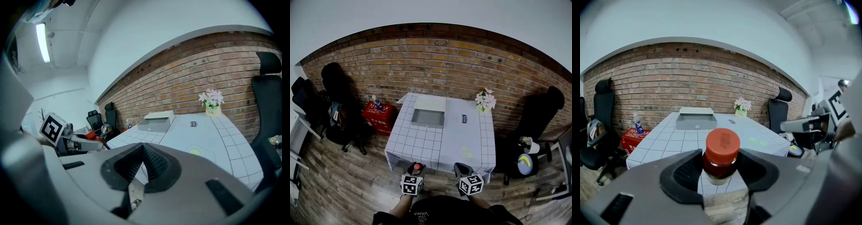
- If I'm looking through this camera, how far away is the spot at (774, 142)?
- 14.0 inches.
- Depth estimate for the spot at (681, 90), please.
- 24.8 inches.
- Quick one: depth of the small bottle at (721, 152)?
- 2.5 inches.
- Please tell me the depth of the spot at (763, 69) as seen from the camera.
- 32.6 inches.
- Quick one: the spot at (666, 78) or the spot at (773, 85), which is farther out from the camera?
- The spot at (773, 85).
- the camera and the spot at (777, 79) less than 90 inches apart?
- Yes.
